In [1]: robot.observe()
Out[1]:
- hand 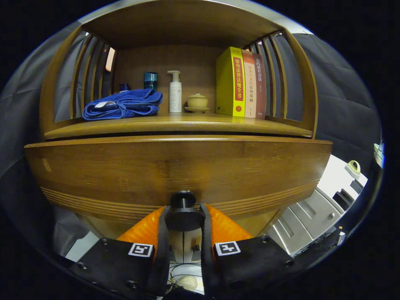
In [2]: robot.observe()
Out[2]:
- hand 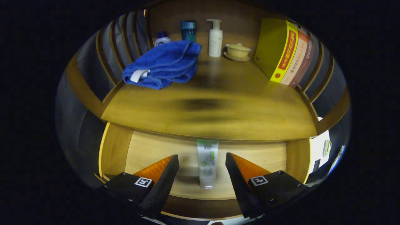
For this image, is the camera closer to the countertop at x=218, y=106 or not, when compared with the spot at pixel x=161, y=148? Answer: Yes
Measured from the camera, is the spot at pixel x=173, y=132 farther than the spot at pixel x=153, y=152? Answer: No
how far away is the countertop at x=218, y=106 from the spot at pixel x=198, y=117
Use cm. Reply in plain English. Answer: It's about 4.2 cm.
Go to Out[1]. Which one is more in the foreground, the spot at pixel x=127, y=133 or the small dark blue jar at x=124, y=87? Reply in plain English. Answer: It looks like the spot at pixel x=127, y=133 is nearer.
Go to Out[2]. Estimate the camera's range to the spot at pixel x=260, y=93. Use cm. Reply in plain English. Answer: Depth: 18.8 cm.
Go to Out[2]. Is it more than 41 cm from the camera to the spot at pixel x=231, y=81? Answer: No
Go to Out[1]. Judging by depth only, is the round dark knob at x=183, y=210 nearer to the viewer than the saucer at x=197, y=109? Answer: Yes
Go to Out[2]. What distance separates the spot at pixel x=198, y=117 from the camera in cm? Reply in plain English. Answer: The camera is 15.4 cm from the spot at pixel x=198, y=117.
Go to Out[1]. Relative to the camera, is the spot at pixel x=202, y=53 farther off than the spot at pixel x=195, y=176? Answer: Yes
